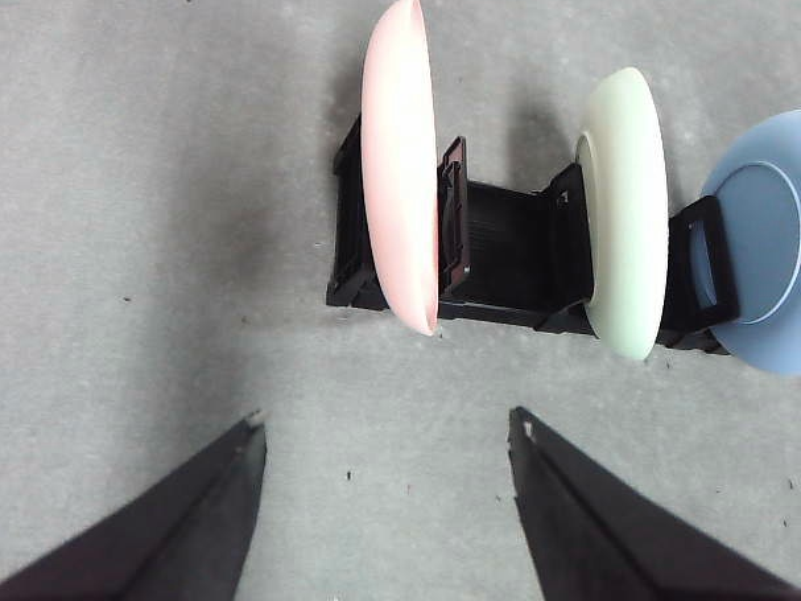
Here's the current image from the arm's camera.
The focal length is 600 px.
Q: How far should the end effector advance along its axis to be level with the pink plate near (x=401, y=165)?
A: roughly 18.0 cm
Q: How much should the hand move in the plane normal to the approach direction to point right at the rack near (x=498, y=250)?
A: right 8.7 cm, down 7.2 cm
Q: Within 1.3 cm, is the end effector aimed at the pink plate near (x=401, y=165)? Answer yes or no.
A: no
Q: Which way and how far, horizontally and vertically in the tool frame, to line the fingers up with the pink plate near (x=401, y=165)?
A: right 0.5 cm, up 2.5 cm
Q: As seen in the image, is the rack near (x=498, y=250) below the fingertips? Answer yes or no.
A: no
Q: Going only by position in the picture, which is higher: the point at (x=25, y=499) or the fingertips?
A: the fingertips
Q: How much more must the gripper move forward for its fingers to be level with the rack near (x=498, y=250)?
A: roughly 35.6 cm
